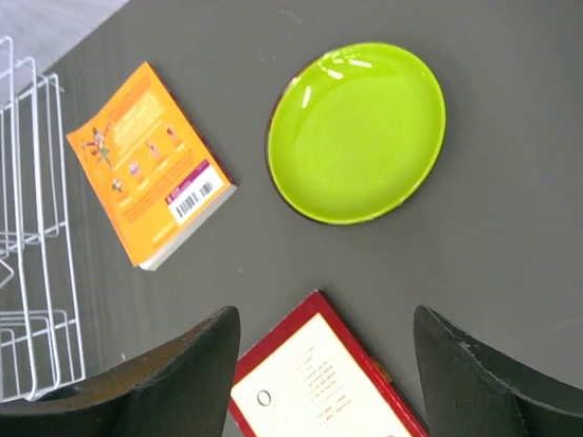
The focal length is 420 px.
Operator: how wide would u say the lime green plate is
I need it in centimetres.
Robot: roughly 15.3 cm
Operator: please estimate depth for the lime green plate
I need it in centimetres.
Robot: It's roughly 34.7 cm from the lens.
